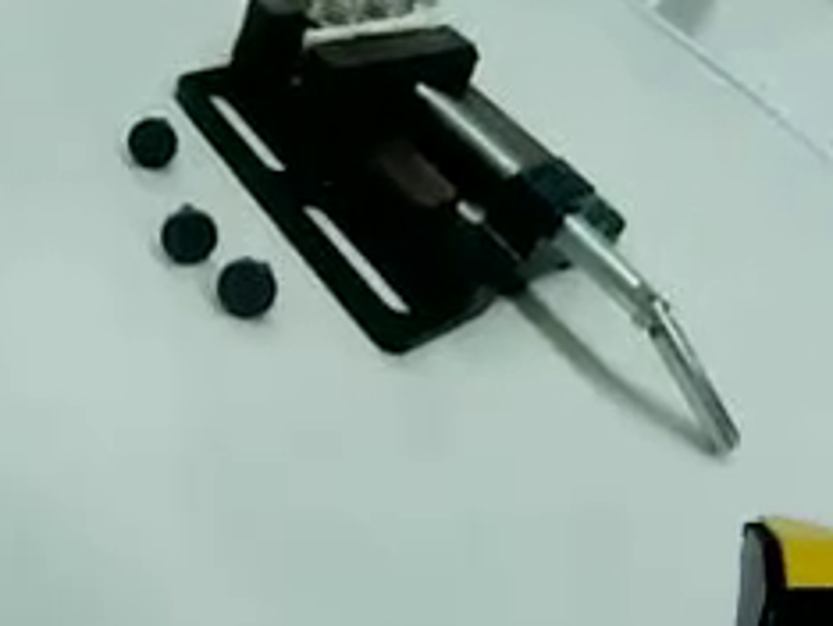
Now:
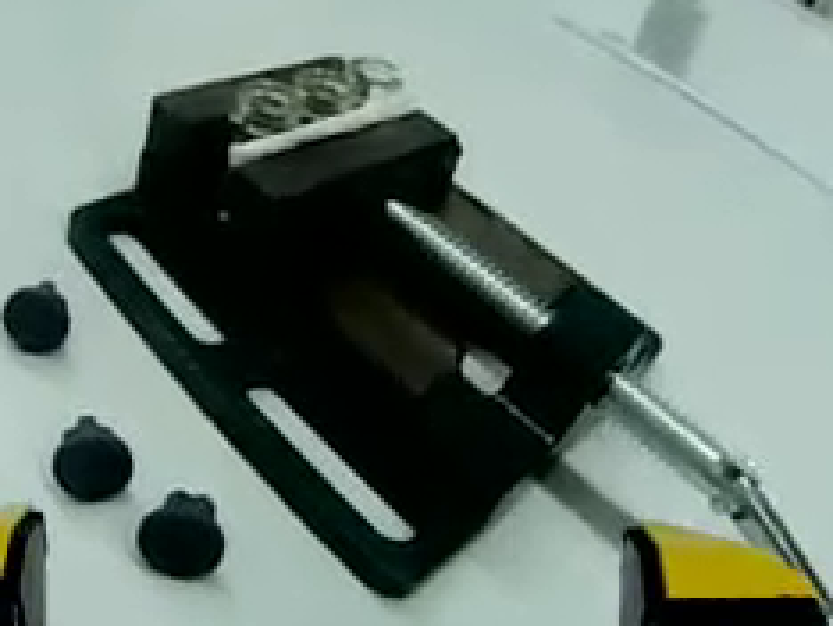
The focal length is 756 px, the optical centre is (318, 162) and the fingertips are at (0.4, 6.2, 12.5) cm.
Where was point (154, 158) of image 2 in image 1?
[247, 39]
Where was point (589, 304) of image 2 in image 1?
[559, 172]
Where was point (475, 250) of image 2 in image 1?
[478, 124]
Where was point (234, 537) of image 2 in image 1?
[282, 292]
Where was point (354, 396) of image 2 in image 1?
[379, 216]
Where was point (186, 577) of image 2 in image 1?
[246, 316]
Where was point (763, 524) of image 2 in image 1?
[673, 344]
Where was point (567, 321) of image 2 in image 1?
[539, 179]
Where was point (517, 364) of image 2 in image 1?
[499, 204]
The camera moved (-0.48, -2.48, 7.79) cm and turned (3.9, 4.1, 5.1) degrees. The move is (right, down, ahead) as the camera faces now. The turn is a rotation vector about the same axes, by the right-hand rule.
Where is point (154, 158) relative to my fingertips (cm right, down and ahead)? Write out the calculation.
In image 1: (247, 39)
Lens distortion: small
Without the rotation = (247, 39) rotated by (-3.9, -4.1, -5.1) degrees = (184, 100)
Disparity in y = 100 - 158 = -58 px
Pixels from centre = 100 - 162 = -62 px
Depth = (focal length * move down - pixels from centre * move ahead) / disparity = (756 * (-2.48) - (-62) * 7.79) / (-58) = (-1874.88 - (-482.98)) / (-58) = -1391.9 / (-58) = 24.0 cm
Right of the camera = (x - centre x) * depth / focal length = (154 - 318) * 24.0 / 756 = -5.2 cm
Down from the camera = (y - centre y) * depth / focal length = (158 - 162) * 24.0 / 756 = -0.1 cm
Offset = (right, down, depth) - fingertips = (-5.2, -0.1, 24.0) - (0.4, 6.2, 12.5) = (-5.6, -6.3, 11.5) cm
Between the fingers? no
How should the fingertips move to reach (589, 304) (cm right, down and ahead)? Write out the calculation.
In image 1: (559, 172)
Lens distortion: too large to triangulate
Estimated depth ≈ 18.6 cm
Right of the camera ≈ 7.0 cm
Down from the camera ≈ 3.7 cm
Offset = (right, down, depth) - fingertips = (7.0, 3.7, 18.6) - (0.4, 6.2, 12.5) = (6.6, -2.5, 6.1) cm
Between the fingers? no
